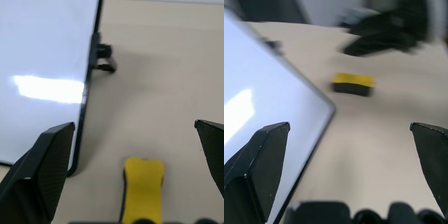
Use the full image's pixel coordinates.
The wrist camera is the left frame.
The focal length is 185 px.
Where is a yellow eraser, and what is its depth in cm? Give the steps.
Pixel: (143, 186)
Endpoints: (124, 190), (161, 192)
Size in pixels = √((161 − 124)² + (192 − 190)²) = 37 px
True size ≈ 3.3 cm
Depth = focal length × true size / size in pixels = 185 × 3.3 / 37 = 16.5 cm
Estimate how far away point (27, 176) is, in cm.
5.8
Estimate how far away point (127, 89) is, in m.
0.231
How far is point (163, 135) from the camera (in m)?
0.215
